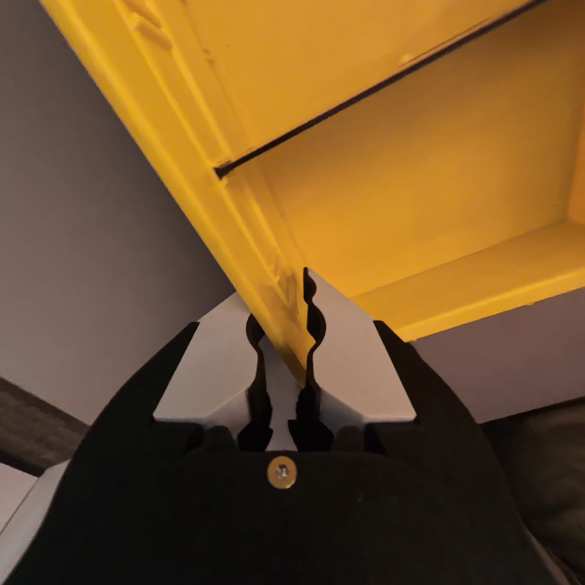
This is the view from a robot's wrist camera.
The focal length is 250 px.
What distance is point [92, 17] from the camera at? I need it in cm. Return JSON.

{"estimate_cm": 6.0}

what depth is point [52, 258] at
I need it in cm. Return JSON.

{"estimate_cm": 19.0}

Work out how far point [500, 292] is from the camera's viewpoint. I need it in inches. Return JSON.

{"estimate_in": 6.6}

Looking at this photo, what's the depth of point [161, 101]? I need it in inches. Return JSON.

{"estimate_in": 3.0}

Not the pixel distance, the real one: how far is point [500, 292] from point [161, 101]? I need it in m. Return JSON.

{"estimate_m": 0.205}

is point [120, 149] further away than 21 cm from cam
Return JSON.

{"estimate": false}

